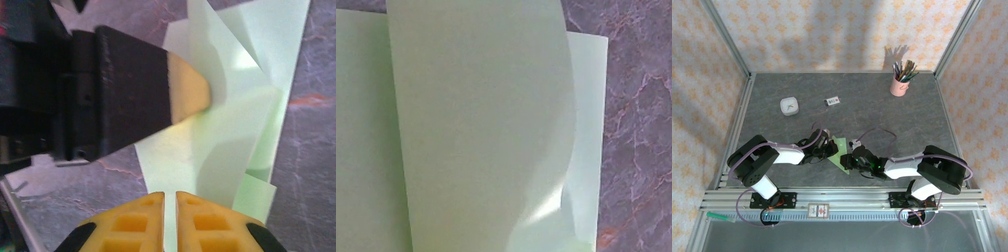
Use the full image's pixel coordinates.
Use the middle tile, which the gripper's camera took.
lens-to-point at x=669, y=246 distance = 16.2 cm
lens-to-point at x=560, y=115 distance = 9.4 cm
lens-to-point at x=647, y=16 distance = 13.6 cm
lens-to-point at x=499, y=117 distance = 8.4 cm
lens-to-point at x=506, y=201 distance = 8.8 cm
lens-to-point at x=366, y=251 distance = 7.5 cm
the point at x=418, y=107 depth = 7.5 cm
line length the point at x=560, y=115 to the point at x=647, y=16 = 6.1 cm
